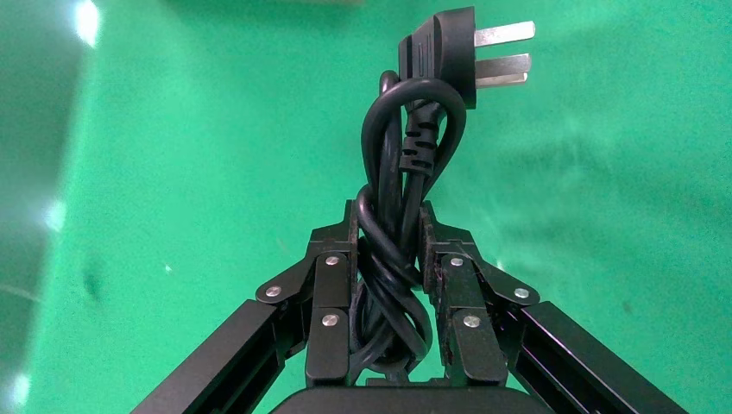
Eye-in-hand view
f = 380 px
* **estimated depth of the point at (572, 202) (centimeters):** 23.0
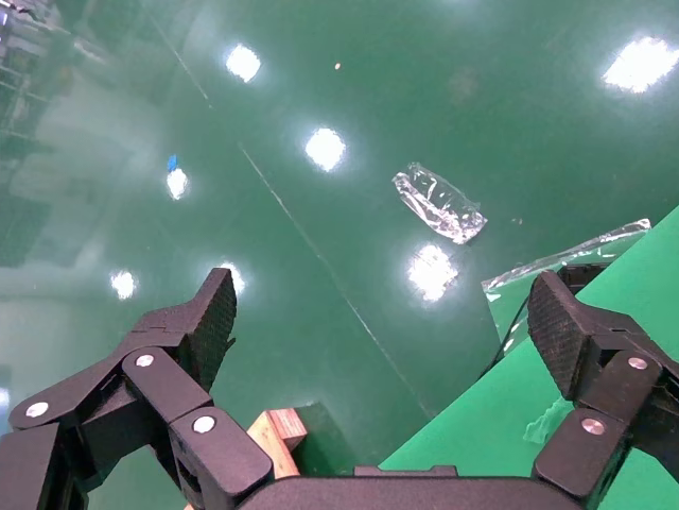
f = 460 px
* **estimated depth of the point at (288, 392) (centimeters):** 45.9
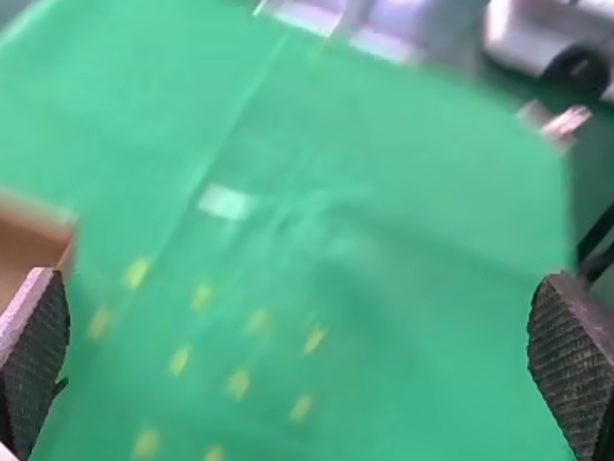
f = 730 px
* **estimated depth of the box at (4, 234) (centimeters):** 49.7
